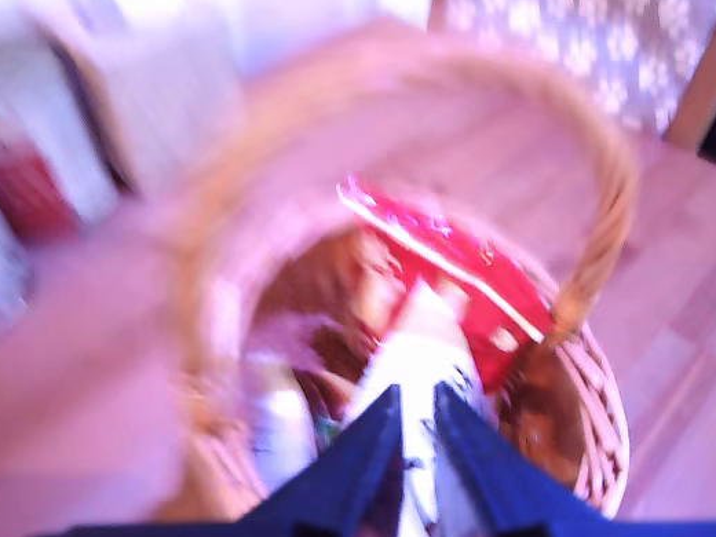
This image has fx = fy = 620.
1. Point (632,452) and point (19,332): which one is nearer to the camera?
Point (632,452) is in front.
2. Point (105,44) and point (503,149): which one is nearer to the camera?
Point (105,44) is in front.
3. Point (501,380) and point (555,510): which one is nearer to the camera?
Point (555,510) is in front.
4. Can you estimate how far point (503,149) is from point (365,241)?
approx 28.8cm
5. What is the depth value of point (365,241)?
Somewhere near 33.3cm.
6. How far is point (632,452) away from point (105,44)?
approx 43.9cm
